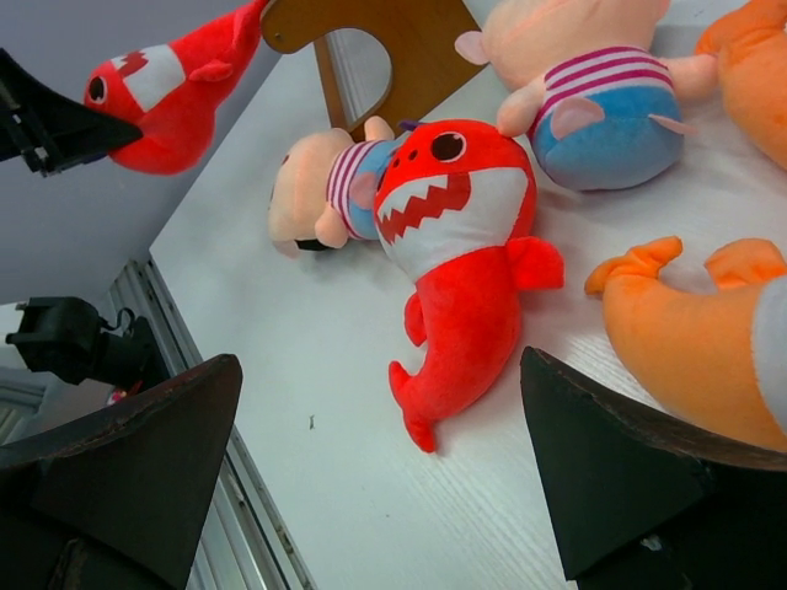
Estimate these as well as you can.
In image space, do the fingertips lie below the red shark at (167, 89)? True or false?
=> true
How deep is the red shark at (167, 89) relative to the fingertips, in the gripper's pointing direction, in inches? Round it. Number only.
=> 15
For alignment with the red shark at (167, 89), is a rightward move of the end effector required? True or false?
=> false
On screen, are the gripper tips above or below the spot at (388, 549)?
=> above
